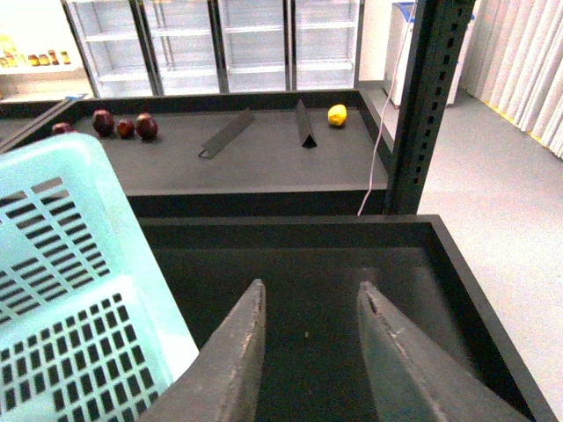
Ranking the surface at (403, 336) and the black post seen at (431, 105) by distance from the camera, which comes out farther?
black post seen at (431, 105)
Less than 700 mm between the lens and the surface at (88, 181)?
Yes.
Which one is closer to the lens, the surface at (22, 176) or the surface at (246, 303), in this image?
surface at (246, 303)
